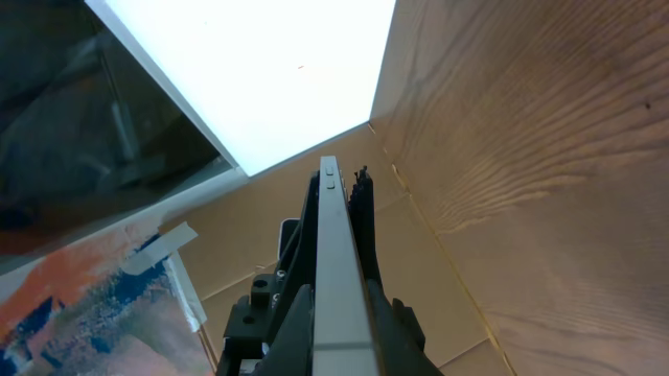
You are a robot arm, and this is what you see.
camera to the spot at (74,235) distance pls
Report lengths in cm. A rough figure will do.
Around 85 centimetres.

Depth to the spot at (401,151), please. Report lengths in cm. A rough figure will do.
Around 78 centimetres.

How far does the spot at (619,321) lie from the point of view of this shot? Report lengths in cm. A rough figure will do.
Around 38 centimetres.

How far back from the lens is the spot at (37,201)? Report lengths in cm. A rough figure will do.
Around 80 centimetres.

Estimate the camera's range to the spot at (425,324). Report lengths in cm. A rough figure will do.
Around 79 centimetres.

